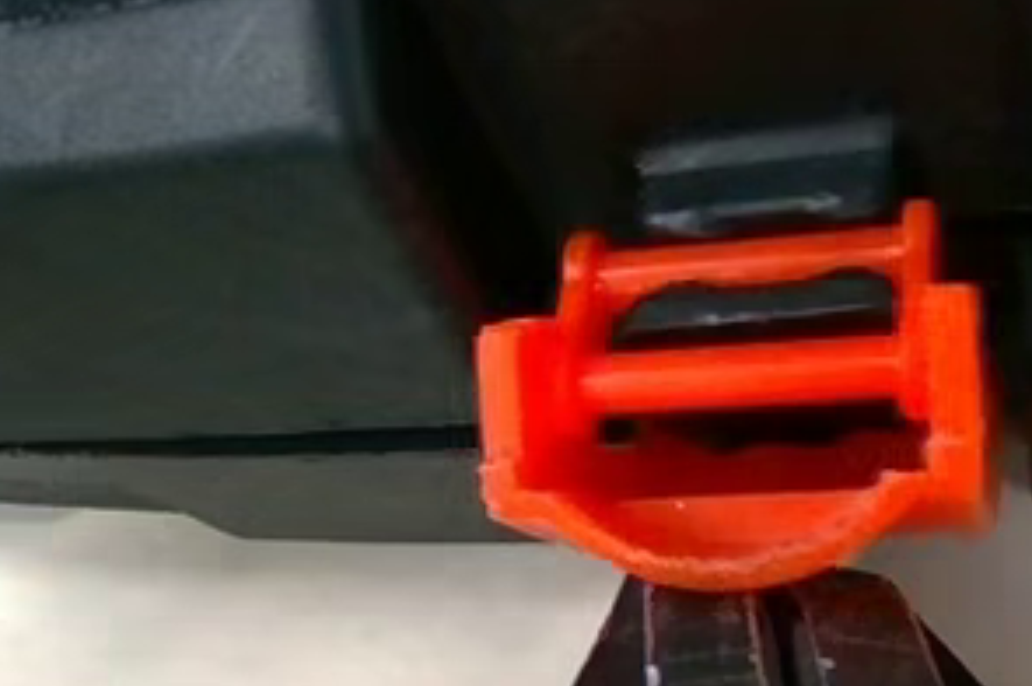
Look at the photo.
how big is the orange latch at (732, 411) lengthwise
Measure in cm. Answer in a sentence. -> At its longest, the orange latch at (732, 411) measures roughly 2.8cm.
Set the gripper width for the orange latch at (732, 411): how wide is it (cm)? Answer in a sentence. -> The width across the orange latch at (732, 411) works out to 2.0cm.
